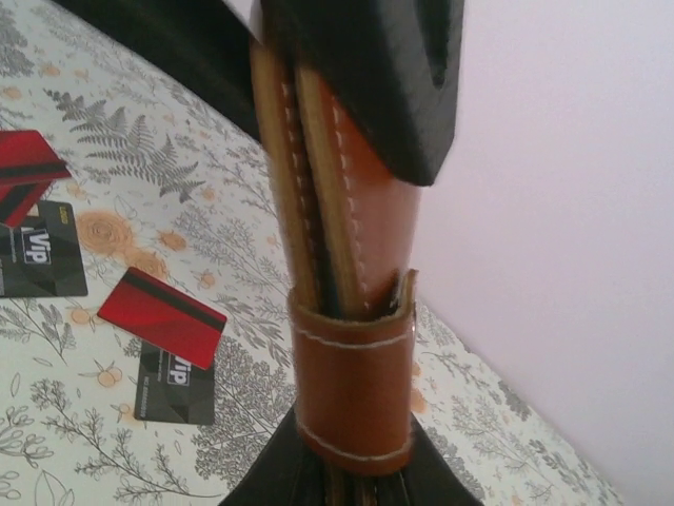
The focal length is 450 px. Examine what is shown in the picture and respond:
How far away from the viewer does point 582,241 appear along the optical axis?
475 mm

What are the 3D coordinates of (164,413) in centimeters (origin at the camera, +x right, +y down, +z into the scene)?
(-11.3, 10.5, 29.6)

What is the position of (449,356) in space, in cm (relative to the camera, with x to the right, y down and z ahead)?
(13.4, 12.4, 53.6)

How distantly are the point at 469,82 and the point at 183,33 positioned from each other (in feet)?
1.477

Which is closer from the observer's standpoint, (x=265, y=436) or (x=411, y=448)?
(x=411, y=448)

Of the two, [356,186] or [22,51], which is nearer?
[356,186]

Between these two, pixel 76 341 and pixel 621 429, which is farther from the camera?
pixel 621 429

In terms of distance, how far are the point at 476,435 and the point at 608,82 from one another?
1.212 ft

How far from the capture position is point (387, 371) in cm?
6.5

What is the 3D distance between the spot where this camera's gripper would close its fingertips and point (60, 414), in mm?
239

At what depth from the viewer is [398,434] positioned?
68mm

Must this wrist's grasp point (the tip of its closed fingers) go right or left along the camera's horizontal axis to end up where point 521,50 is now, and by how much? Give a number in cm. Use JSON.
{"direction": "right", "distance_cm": 17.1}

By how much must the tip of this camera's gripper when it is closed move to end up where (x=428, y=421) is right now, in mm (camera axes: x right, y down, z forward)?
(87, 132, 349)

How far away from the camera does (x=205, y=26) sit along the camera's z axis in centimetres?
5.6

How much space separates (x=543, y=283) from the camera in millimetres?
511

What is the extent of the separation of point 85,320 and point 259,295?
0.483 ft

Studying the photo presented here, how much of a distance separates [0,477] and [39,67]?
36.0 cm

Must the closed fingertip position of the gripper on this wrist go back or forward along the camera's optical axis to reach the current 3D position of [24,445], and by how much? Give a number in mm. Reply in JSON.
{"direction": "forward", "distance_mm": 147}

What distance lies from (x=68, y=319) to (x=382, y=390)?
0.295 metres

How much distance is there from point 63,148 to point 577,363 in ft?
1.922

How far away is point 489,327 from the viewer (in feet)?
1.842

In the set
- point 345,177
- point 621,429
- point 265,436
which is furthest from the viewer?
point 621,429

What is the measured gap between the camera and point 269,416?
341mm

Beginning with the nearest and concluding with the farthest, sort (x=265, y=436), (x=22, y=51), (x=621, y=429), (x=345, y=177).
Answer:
1. (x=345, y=177)
2. (x=265, y=436)
3. (x=22, y=51)
4. (x=621, y=429)

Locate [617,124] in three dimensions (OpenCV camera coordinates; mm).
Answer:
(264, -120, 417)

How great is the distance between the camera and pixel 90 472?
25.2 centimetres

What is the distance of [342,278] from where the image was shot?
6.4cm
